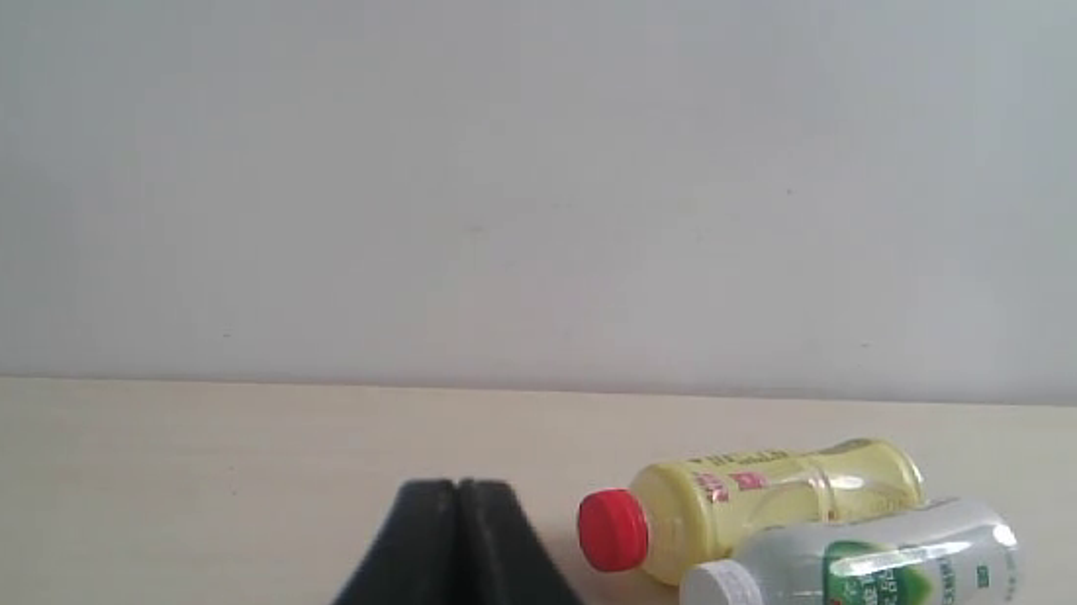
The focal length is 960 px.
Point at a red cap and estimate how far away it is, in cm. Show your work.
Location: (611, 529)
Endpoints: (612, 490), (612, 570)
Size in pixels = 570 - 490 = 80 px
Real size ≈ 4.0 cm
Depth = focal length * real size / size in pixels = 960 * 4.0 / 80 = 48.0 cm
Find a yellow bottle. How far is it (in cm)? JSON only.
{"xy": [682, 515], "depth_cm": 48.9}
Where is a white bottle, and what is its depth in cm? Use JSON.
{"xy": [803, 594], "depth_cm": 43.6}
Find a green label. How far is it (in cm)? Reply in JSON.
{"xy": [878, 588], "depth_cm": 44.7}
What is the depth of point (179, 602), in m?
0.465
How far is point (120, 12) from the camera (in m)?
0.608
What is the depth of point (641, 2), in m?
0.655
